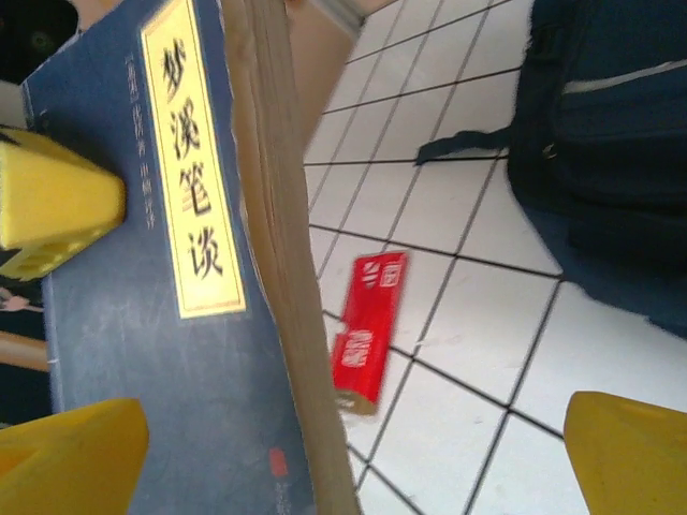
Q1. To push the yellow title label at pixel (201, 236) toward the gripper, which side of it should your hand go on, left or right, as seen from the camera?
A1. left

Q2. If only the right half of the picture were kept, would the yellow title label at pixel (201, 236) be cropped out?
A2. yes

